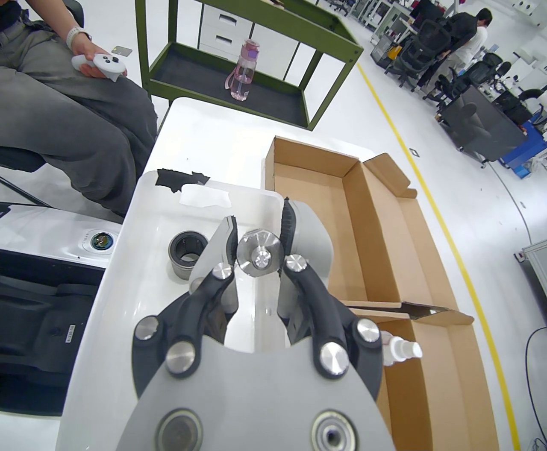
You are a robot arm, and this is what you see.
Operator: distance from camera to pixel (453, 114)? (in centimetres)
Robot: 278.0cm.
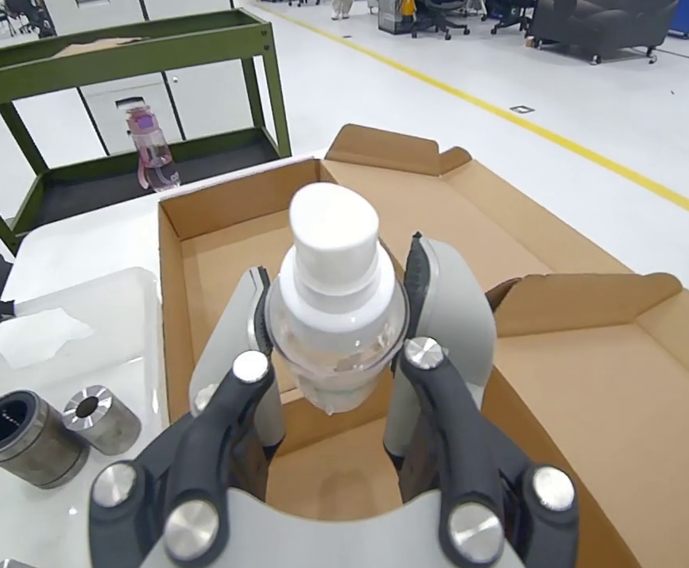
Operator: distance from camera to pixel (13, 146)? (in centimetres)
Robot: 239.4cm.
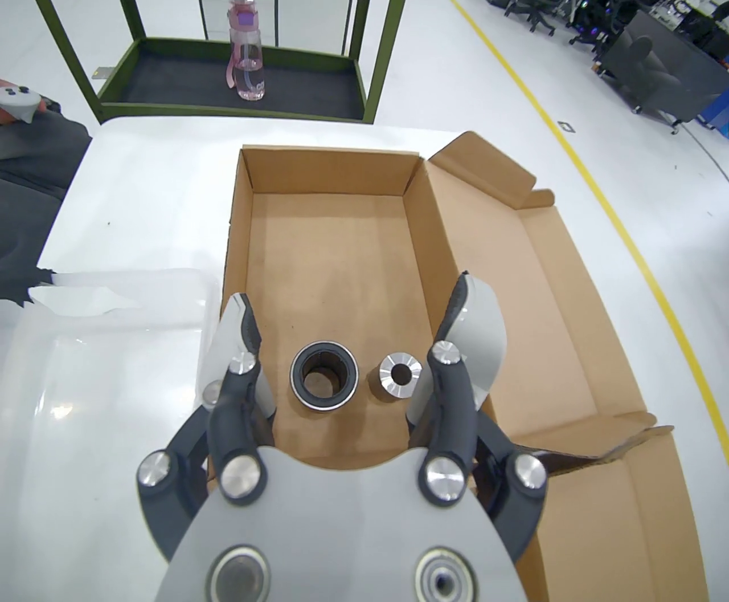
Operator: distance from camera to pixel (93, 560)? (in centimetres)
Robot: 18.6cm.
